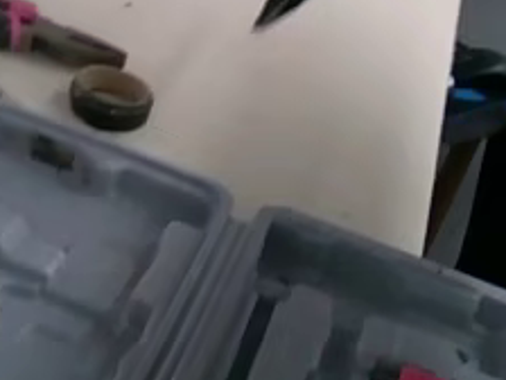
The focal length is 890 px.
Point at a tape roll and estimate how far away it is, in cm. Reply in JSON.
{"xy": [109, 98], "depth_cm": 40.3}
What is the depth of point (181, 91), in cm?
44.5
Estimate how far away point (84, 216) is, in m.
0.33
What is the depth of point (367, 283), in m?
0.32
